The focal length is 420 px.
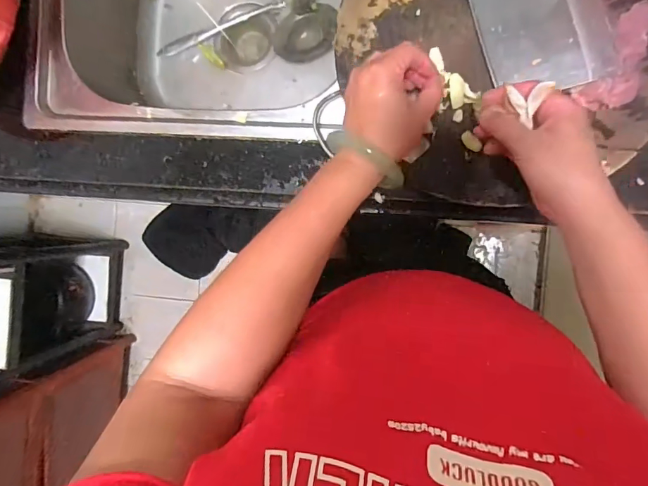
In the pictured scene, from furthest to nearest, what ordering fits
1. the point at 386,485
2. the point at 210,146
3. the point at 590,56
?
1. the point at 210,146
2. the point at 590,56
3. the point at 386,485

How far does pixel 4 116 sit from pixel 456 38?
21.69 inches

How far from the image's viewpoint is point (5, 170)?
1.707 feet

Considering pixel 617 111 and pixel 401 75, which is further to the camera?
pixel 617 111

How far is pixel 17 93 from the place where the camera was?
1.700ft

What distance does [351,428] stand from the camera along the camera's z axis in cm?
19.4

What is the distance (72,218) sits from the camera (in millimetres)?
1390

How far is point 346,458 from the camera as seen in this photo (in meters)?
0.179

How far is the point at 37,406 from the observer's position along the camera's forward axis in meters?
0.961

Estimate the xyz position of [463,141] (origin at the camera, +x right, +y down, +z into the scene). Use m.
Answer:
(0.138, -0.101, 0.413)

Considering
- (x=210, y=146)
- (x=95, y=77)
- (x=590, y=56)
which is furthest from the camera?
(x=95, y=77)

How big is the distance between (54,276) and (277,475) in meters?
1.191

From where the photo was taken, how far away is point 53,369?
3.558 ft

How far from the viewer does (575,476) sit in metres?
0.191

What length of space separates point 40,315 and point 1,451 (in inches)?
12.62

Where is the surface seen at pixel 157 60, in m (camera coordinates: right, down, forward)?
(-0.276, -0.302, 0.674)

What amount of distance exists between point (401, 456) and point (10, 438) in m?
1.055

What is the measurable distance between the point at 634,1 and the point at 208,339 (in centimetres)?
48.2

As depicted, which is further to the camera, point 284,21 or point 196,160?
point 284,21

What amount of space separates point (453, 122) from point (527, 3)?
12.8cm

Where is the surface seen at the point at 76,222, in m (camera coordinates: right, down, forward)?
(-0.827, -0.070, 1.395)

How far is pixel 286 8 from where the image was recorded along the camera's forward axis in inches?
25.51

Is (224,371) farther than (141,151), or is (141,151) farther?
(141,151)
